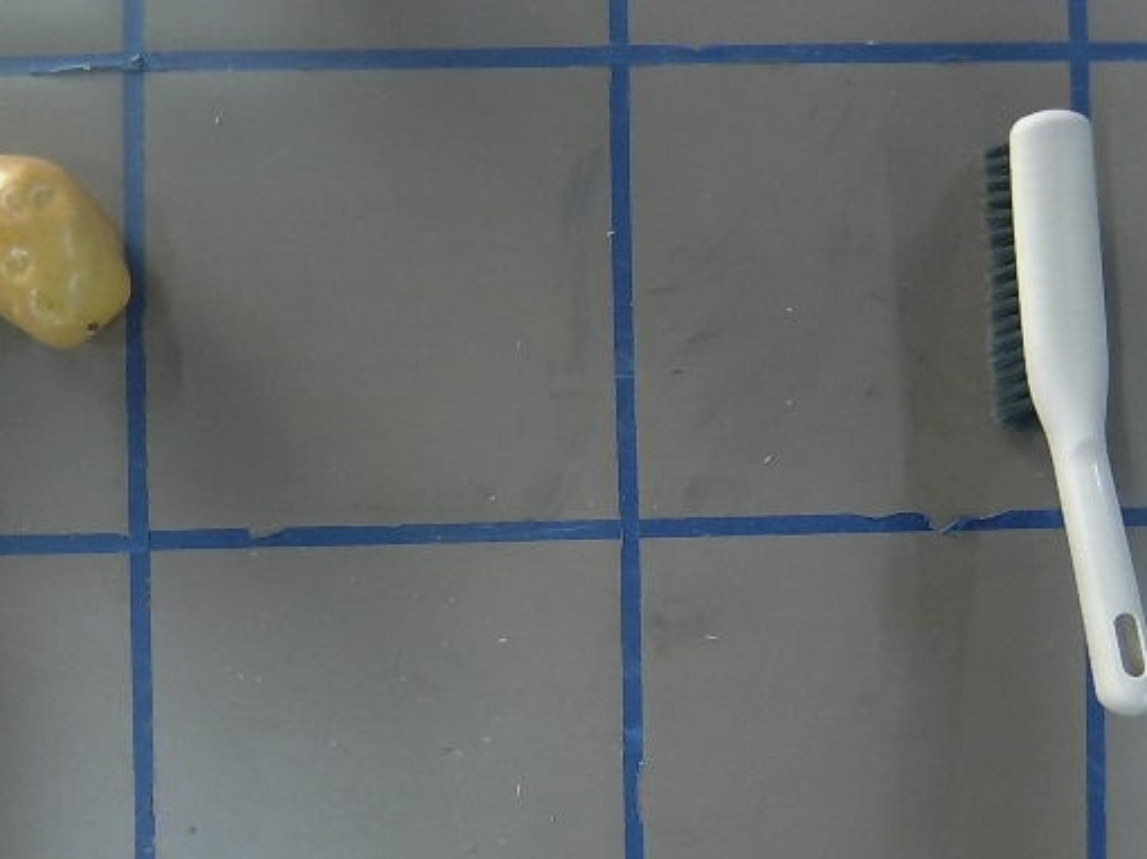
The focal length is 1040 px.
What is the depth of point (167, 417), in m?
0.52
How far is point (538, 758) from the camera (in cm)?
52.5
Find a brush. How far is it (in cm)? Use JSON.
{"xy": [1071, 383], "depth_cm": 47.1}
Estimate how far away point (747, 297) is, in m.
0.53
